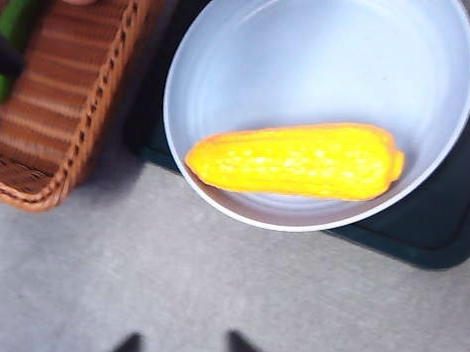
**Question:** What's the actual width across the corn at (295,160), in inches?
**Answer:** 1.7

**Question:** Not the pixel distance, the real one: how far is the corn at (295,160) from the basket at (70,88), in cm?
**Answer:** 21.8

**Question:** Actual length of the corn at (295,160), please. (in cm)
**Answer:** 13.9

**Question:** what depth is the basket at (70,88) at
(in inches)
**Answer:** 15.4

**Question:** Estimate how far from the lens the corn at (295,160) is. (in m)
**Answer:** 0.279

